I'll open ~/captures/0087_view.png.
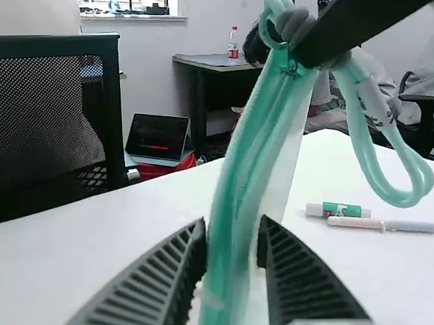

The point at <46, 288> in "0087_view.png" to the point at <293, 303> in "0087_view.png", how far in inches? Roughly 10.6 inches
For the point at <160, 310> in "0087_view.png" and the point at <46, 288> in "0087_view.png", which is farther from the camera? The point at <46, 288> in "0087_view.png"
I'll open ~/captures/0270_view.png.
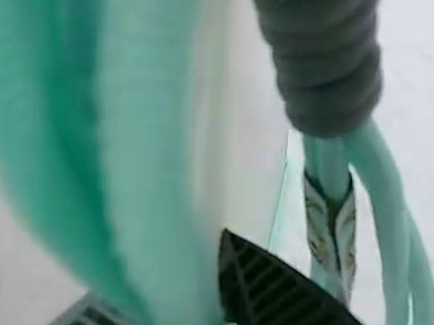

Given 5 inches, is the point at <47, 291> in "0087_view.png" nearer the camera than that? No
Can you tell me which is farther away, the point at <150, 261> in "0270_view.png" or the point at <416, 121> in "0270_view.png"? The point at <416, 121> in "0270_view.png"
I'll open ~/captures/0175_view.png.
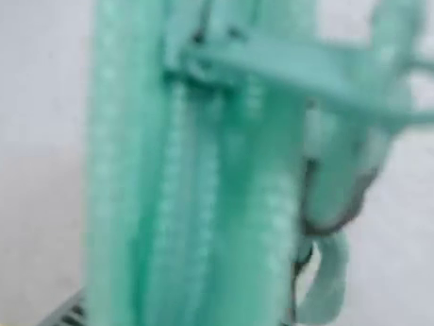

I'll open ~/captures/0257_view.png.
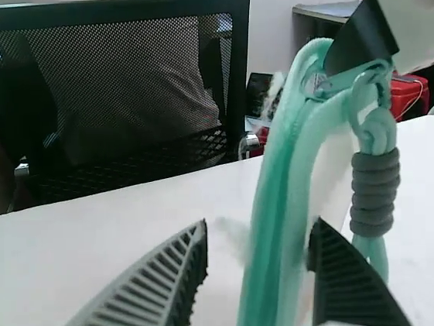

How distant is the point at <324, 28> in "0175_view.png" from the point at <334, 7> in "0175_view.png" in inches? Roughly 0.6 inches
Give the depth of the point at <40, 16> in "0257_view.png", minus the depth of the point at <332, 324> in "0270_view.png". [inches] 15.6 inches
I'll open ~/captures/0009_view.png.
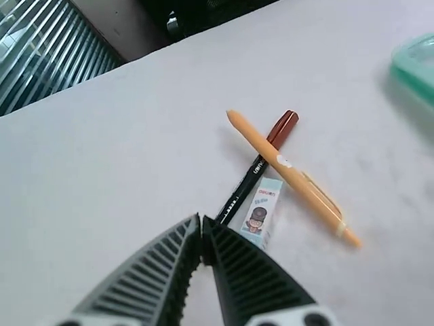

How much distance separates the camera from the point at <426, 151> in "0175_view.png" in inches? Roughly 9.3 inches
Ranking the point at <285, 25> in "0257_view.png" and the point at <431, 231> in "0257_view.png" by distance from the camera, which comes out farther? The point at <285, 25> in "0257_view.png"
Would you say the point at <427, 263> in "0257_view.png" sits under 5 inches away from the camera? No
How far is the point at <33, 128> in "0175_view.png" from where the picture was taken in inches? Roughly 9.7 inches
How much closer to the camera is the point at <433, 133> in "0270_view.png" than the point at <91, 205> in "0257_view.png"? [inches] 4.7 inches
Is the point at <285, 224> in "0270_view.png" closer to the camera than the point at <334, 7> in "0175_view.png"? Yes
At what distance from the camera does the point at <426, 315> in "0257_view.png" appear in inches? Roughly 10.1 inches
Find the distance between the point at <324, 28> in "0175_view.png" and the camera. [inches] Roughly 10.2 inches
